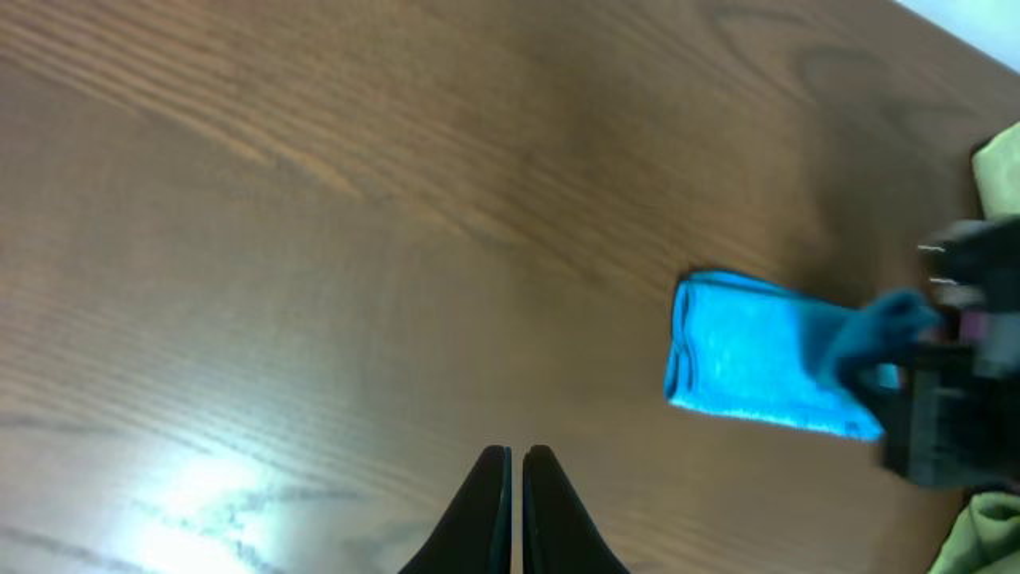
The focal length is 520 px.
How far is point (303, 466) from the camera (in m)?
0.323
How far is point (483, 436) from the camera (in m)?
0.353
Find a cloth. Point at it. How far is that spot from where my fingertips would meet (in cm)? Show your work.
Where the fingertips would meet: pixel (509, 471), depth ~ 9.5 cm
Cloth: pixel (767, 345), depth ~ 41.0 cm
Ahead = object depth - fingertip depth = 41.0 - 9.5 = 31.5 cm
Right of the fingertips ~ 20.2 cm
Down from the fingertips ~ 1.2 cm
Total distance = sqrt(ahead**2 + right**2 + down**2) = sqrt(31.5**2 + 20.2**2 + 1.2**2) = 37.4 cm
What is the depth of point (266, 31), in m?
0.334
